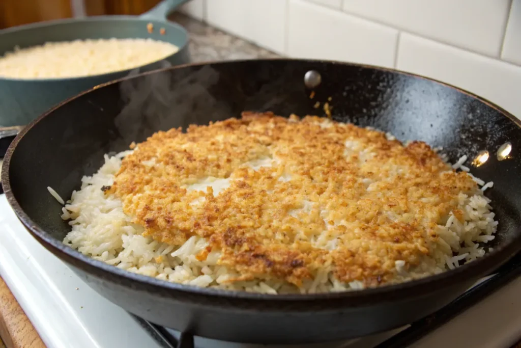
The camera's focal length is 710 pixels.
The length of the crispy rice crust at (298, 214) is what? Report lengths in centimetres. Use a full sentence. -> Measured end to end, the crispy rice crust at (298, 214) is approximately 19.1 centimeters.
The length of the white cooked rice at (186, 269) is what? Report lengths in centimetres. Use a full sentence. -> Measured end to end, the white cooked rice at (186, 269) is approximately 22.4 centimeters.
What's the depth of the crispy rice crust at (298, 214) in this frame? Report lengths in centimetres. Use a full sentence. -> The depth at the crispy rice crust at (298, 214) is 38.0 centimeters.
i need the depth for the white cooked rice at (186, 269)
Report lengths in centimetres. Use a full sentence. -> The z-distance from the camera to the white cooked rice at (186, 269) is 36.1 centimeters.
